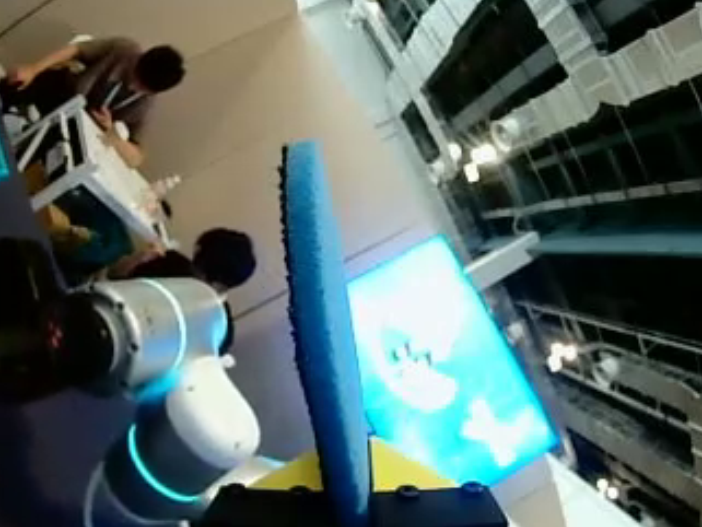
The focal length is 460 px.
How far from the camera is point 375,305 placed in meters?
1.872

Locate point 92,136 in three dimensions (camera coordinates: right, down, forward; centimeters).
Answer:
(-102.8, -50.2, 159.0)

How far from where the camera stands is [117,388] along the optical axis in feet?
1.101

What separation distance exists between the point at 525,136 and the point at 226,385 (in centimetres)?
663.7

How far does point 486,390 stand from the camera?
173.4 cm

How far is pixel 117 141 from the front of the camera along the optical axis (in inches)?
66.29

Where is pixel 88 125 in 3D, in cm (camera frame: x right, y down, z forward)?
(-105.0, -54.7, 158.0)

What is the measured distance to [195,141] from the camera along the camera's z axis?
220.0 centimetres

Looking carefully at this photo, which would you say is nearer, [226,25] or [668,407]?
[226,25]

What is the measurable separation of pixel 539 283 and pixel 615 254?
2.385 m

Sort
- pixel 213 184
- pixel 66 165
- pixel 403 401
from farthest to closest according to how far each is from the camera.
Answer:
pixel 213 184, pixel 403 401, pixel 66 165

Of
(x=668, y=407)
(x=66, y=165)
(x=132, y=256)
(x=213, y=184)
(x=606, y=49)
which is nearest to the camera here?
(x=66, y=165)

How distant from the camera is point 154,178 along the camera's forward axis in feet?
7.022

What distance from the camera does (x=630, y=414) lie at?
22.284ft

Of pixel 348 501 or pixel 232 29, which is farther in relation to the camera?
pixel 232 29

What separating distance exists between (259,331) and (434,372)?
2.677 ft

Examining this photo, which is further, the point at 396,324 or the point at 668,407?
the point at 668,407

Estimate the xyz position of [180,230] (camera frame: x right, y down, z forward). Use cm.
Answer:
(-82.3, -15.7, 212.9)

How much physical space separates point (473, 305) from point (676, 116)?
14.762ft

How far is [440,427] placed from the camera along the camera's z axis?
1731mm

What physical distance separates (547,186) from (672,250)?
280.7 centimetres

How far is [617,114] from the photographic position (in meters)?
5.080

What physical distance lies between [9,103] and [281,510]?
234.8 cm
